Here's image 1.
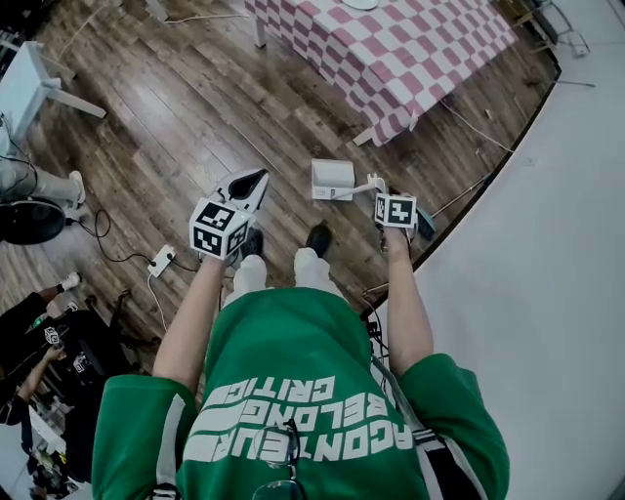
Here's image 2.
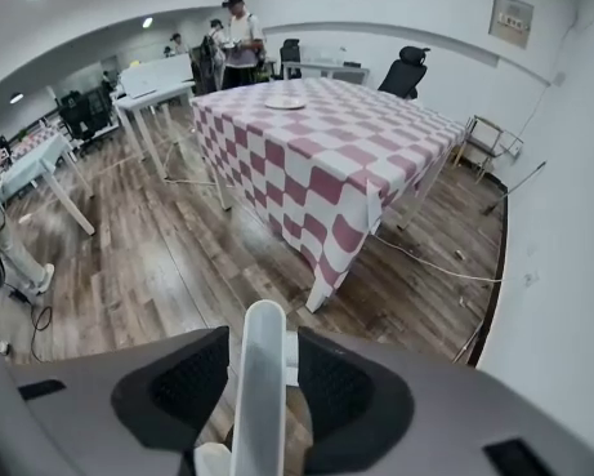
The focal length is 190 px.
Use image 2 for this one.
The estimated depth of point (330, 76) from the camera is 2.161 m.
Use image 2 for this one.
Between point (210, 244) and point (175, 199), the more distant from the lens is point (175, 199).
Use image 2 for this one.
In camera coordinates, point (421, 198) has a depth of 1.139 m.
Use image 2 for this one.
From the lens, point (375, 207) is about 0.353 m away.
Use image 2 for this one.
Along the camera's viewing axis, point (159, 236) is 1.131 m out.
